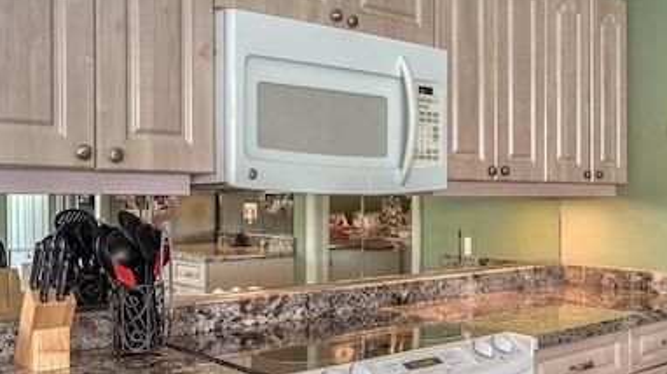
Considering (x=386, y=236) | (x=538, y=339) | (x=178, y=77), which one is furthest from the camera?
(x=386, y=236)

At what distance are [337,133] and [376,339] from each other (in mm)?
558

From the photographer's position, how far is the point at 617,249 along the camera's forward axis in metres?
3.10

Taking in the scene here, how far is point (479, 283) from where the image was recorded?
2.88 metres

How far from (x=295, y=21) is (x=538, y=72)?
111 centimetres

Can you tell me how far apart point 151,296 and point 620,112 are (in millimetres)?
2037

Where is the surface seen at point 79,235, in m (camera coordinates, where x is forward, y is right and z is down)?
(1.86, -0.61, 0.12)

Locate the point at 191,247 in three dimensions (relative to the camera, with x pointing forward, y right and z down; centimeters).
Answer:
(214, -40, 17)

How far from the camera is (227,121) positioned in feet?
5.93

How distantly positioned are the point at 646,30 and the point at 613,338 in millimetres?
1332

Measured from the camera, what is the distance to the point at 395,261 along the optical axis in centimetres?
264

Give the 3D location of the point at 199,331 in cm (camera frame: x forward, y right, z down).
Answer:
(210, -37, 40)

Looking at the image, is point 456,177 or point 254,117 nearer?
point 254,117

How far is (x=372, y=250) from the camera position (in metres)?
2.56

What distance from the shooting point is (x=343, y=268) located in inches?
97.7

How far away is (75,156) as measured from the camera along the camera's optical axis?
1.61m

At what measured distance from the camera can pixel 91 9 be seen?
1.64 meters

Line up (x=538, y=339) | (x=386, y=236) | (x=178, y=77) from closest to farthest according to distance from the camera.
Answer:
(x=178, y=77) → (x=538, y=339) → (x=386, y=236)

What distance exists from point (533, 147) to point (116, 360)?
158 centimetres

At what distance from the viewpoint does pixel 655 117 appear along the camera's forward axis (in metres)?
2.99

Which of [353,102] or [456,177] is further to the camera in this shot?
[456,177]

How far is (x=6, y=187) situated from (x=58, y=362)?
0.40m
